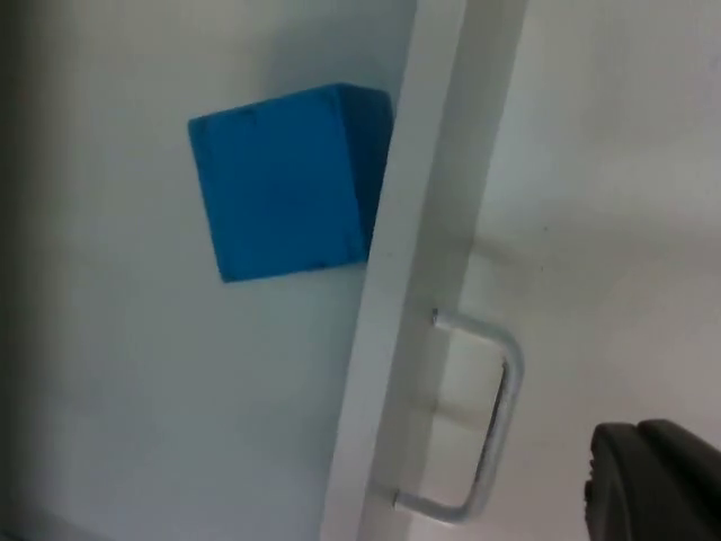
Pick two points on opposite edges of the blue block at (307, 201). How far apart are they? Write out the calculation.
Real span ≈ 4.9 cm
Edges: (285, 96), (322, 268)
Span in pixels = √((322 − 285)² + (268 − 96)²) = 176 px
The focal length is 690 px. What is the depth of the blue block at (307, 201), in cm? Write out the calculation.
Depth = focal length × real span ÷ span in pixels = 690 × 4.9 ÷ 176 = 19.2 cm
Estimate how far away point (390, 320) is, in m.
0.18
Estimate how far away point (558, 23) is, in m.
0.21
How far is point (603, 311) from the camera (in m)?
0.22
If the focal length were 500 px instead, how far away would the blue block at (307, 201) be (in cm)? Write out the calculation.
Depth = focal length × real span ÷ span in pixels = 500 × 4.9 ÷ 176 = 13.9 cm
